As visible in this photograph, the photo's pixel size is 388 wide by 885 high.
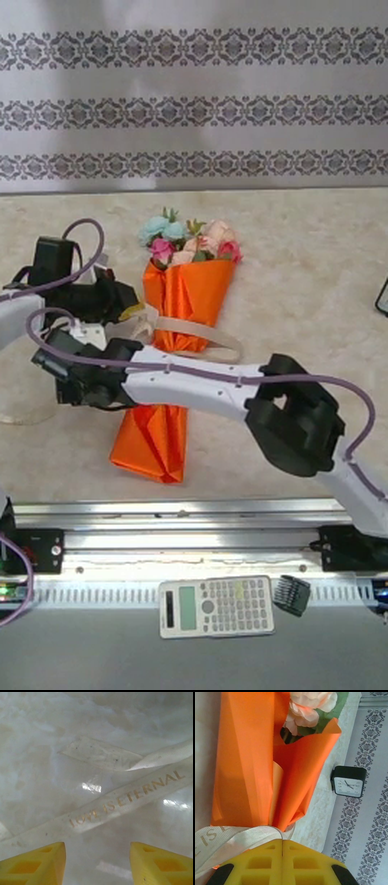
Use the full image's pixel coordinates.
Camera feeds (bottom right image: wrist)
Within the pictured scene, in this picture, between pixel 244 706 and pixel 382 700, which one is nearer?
pixel 244 706

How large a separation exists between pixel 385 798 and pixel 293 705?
0.679 m

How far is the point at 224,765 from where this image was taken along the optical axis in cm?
11.4

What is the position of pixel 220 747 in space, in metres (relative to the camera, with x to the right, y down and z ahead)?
(-0.052, -0.030, 0.112)

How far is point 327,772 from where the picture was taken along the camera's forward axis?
496 millimetres

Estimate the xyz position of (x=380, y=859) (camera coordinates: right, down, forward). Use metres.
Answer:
(0.383, 0.307, 0.700)

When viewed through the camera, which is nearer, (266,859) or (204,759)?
(266,859)

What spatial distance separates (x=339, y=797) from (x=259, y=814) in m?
0.681

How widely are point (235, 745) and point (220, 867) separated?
8.0 centimetres

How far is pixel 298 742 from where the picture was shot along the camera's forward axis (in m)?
0.137

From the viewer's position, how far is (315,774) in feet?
0.428

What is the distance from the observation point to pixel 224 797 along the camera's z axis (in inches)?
4.86

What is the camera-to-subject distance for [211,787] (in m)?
0.142

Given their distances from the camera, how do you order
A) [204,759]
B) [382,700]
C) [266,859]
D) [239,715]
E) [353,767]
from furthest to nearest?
[382,700]
[353,767]
[204,759]
[239,715]
[266,859]

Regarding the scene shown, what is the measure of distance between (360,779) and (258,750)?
441mm

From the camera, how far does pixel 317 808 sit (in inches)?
19.67

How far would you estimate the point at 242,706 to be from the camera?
106 millimetres
